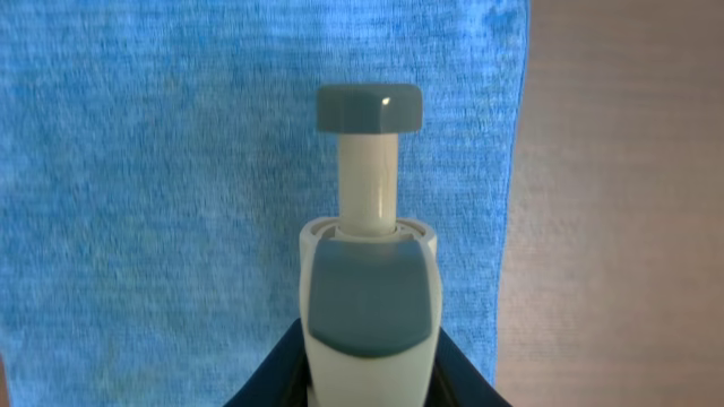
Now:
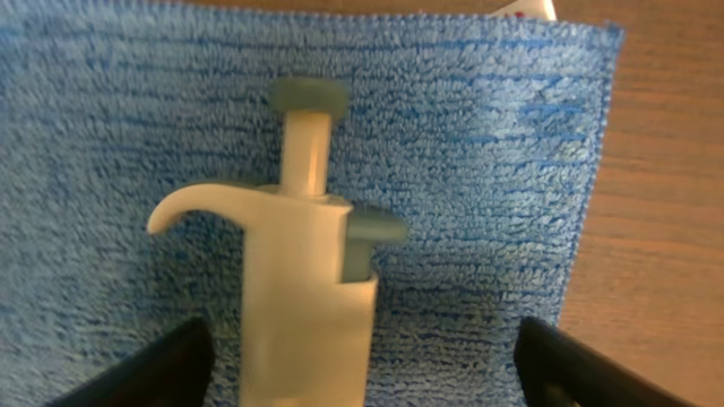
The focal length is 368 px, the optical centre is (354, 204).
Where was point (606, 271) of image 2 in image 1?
[541, 115]
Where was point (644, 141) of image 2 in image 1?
[557, 37]
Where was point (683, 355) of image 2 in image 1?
[590, 164]
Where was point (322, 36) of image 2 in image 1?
out of view
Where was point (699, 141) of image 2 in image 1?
[589, 35]
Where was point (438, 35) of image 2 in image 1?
out of view
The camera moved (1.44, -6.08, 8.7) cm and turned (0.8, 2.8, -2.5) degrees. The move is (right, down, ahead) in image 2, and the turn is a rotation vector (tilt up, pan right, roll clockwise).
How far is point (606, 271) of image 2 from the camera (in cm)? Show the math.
Match in image 1: (541, 115)
Lens distortion: small
Without the rotation = (541, 115) rotated by (-0.8, -2.8, 2.5) degrees = (522, 130)
Disparity in y = 130 - 271 = -141 px
Pixels from centre = 130 - 204 = -74 px
Depth = (focal length * move down - pixels from centre * move ahead) / disparity = (368 * (-6.08) - (-74) * 8.7) / (-141) = (-2237.44 - (-643.8)) / (-141) = -1593.64 / (-141) = 11.3 cm
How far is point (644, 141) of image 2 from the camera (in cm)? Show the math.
Match in image 1: (557, 37)
Lens distortion: small
Without the rotation = (557, 37) rotated by (-0.8, -2.8, 2.5) degrees = (540, 56)
Disparity in x = 540 - 644 = -104 px
Pixels from centre = 540 - 354 = 186 px
Depth = (focal length * move right - pixels from centre * move ahead) / disparity = (368 * 1.44 - 186 * 8.7) / (-104) = (529.92 - 1618.2) / (-104) = -1088.28 / (-104) = 10.5 cm
